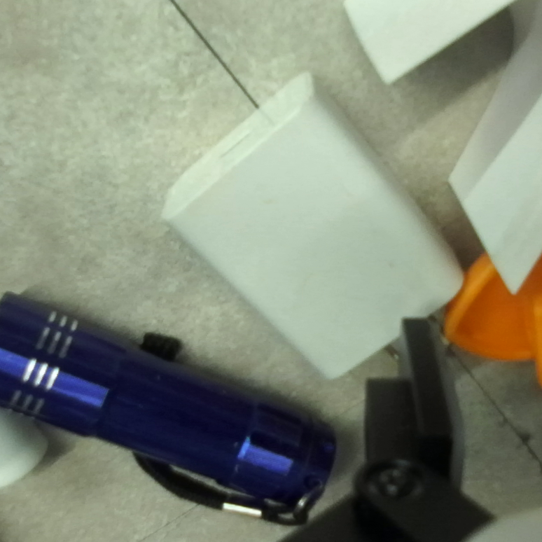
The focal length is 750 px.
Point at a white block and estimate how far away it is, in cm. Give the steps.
Pixel: (290, 208)
Opposite edges: (245, 297), (390, 173)
Size in the image = sqrt((390 - 245)**2 + (297 - 173)**2) = 191 px
Actual size ~ 3.9 cm
Depth = focal length * actual size / size in the image = 750 * 3.9 / 191 = 15.3 cm
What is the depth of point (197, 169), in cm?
15.9
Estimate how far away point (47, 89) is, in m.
0.155
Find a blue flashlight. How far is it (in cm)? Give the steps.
Pixel: (52, 368)
Opposite edges: (135, 452), (172, 363)
Size in the image = sqrt((172 - 135)**2 + (452 - 363)**2) = 96 px
Actual size ~ 2.2 cm
Depth = focal length * actual size / size in the image = 750 * 2.2 / 96 = 17.2 cm
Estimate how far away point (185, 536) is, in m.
0.224
